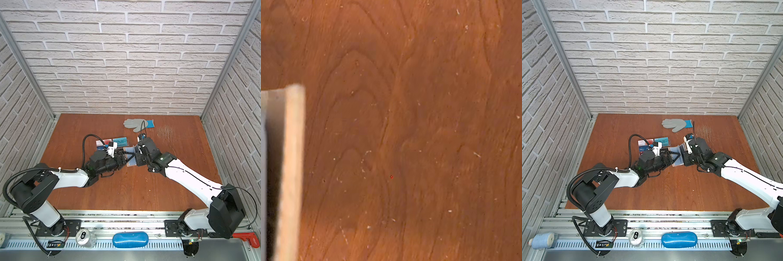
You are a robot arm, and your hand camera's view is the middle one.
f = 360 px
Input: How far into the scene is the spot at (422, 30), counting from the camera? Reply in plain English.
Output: The depth of the spot at (422, 30) is 31.0 centimetres.
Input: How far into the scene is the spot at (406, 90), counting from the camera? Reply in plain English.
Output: The depth of the spot at (406, 90) is 29.4 centimetres.
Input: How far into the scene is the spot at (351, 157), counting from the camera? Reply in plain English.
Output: The depth of the spot at (351, 157) is 27.1 centimetres.
